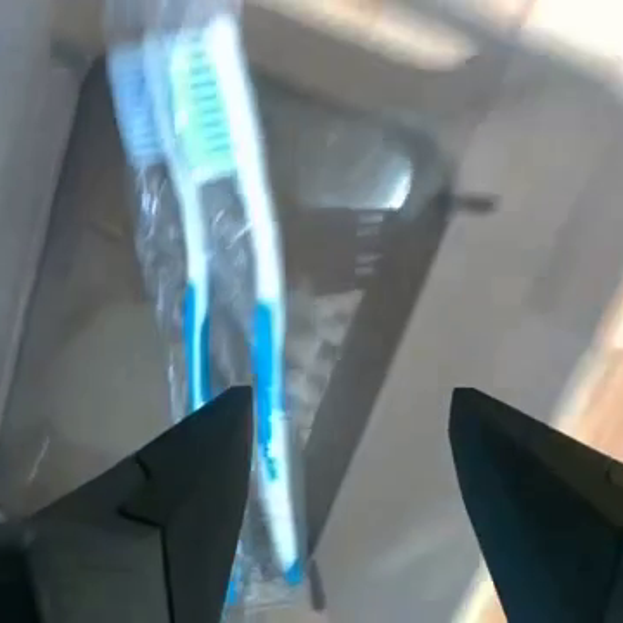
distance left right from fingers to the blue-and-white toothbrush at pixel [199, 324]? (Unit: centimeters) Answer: Left by 4.0 centimeters
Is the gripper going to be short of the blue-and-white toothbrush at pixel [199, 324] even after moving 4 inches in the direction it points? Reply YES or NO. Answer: NO
